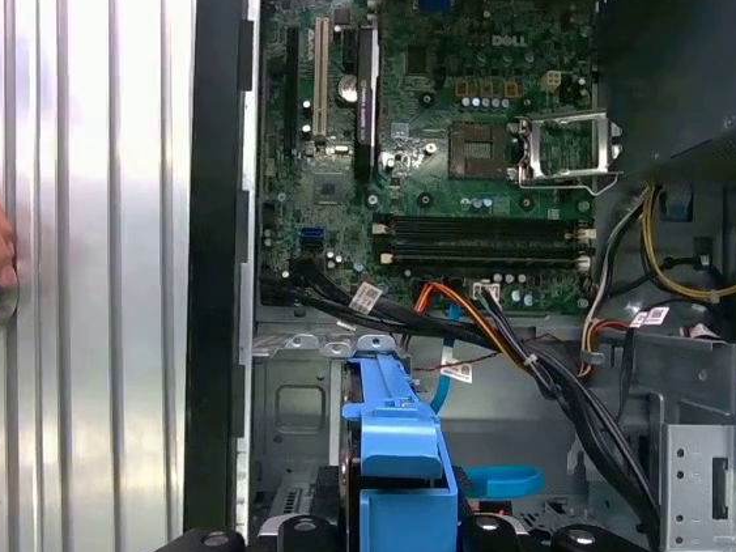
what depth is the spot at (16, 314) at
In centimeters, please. 38.7
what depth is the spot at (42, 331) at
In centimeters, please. 38.7
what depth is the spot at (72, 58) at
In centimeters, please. 39.5
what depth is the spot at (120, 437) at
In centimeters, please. 38.7
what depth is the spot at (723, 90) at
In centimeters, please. 27.2
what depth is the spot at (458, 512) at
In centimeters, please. 11.7
